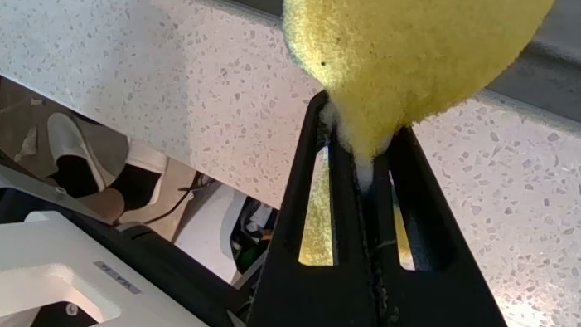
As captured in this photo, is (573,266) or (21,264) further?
(21,264)

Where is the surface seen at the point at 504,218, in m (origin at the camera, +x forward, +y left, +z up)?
(0.255, -0.102, -0.026)

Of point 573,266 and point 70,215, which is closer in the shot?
point 573,266

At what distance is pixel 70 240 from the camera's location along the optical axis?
15.96 inches

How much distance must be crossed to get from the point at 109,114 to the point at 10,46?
0.098m

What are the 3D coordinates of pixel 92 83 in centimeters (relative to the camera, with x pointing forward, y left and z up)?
(35.1, 12.9, 5.3)

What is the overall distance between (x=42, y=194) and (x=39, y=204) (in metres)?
0.010

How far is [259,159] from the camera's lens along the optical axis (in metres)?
0.308

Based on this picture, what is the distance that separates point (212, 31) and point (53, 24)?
12.6 cm

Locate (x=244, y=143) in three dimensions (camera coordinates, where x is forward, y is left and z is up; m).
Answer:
(0.311, 0.027, 0.012)

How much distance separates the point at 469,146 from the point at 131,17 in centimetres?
21.1

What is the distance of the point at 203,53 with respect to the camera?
1.011 ft

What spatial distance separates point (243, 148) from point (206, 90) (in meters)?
0.040

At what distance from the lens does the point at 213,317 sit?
41.0 cm

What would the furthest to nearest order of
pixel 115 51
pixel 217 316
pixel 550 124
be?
pixel 217 316 > pixel 115 51 > pixel 550 124

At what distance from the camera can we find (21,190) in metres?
0.439

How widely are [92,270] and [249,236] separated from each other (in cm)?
73.3

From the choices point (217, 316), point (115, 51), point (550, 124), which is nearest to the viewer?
point (550, 124)

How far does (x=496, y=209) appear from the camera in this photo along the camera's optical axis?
0.256 m

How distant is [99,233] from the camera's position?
17.20 inches

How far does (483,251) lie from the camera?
0.264 meters

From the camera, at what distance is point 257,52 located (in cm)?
29.3
